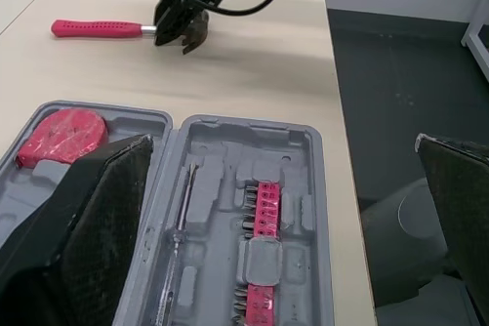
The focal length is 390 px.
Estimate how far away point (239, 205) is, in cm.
28.3
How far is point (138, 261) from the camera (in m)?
0.238
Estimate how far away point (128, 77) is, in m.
0.390
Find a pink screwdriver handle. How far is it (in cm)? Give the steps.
Pixel: (63, 28)
Endpoints: (51, 28), (141, 28)
Size in the image = 141 - 51 = 90 px
Physical size ≈ 10.0 cm
Depth = focal length * physical size / size in the image = 390 * 10.0 / 90 = 43.3 cm
